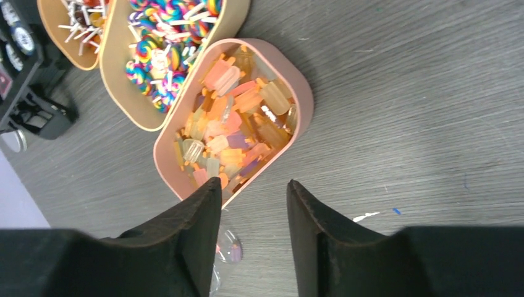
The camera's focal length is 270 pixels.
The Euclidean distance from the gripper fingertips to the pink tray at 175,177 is 7 inches.
